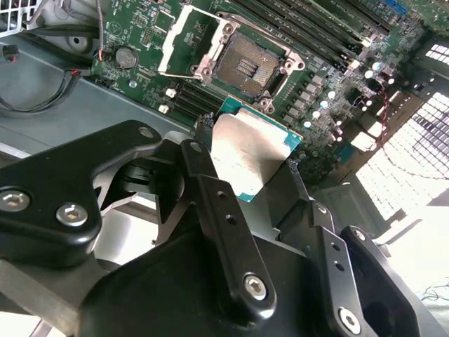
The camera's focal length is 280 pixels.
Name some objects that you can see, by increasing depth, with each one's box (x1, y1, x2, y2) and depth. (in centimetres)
- black cable: [0, 72, 81, 119], 24.0 cm
- black memory slot: [259, 0, 349, 61], 25.8 cm
- black memory slot: [336, 0, 392, 35], 26.0 cm
- black memory slot: [266, 0, 352, 58], 26.5 cm
- black memory slot: [279, 0, 363, 53], 26.8 cm
- black memory slot: [234, 0, 347, 71], 27.0 cm
- black cable: [28, 25, 100, 39], 28.1 cm
- metal CPU socket: [213, 33, 280, 98], 28.5 cm
- green motherboard: [93, 0, 447, 180], 28.7 cm

